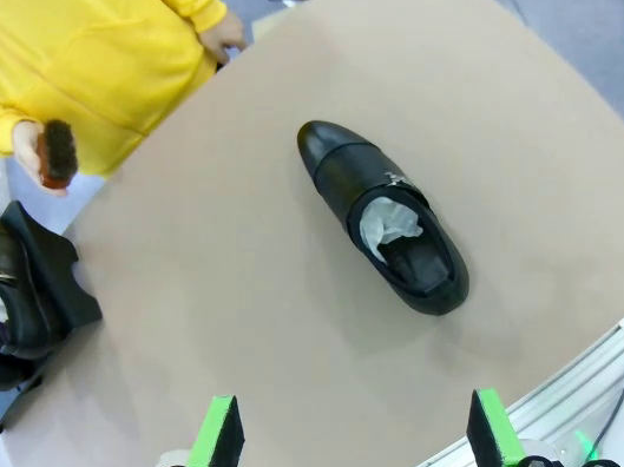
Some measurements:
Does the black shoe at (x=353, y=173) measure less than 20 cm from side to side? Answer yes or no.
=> yes
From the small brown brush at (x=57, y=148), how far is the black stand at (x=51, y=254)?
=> ~16.1 cm
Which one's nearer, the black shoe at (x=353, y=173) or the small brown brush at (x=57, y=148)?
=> the black shoe
